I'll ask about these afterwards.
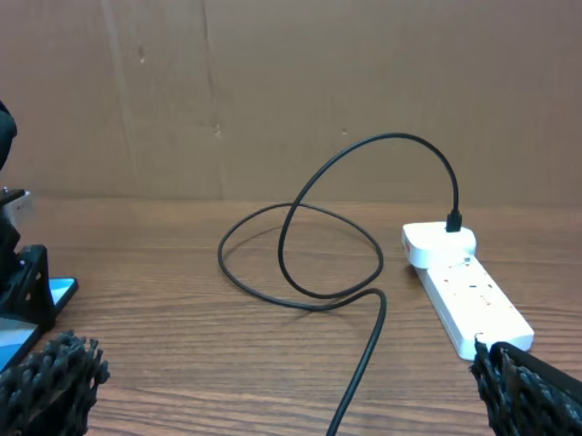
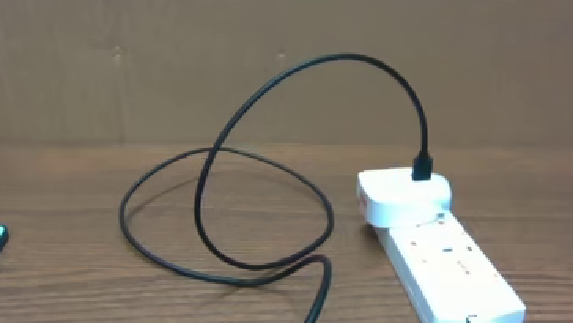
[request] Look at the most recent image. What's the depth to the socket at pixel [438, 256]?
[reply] 39.1 cm.
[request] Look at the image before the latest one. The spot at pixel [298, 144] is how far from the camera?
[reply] 59.5 cm.
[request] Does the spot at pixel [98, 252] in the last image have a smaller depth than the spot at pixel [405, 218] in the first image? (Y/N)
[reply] Y.
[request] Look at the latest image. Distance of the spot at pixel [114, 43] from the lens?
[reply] 57.6 cm.
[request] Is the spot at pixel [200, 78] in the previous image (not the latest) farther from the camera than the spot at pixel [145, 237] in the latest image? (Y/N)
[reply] Y.
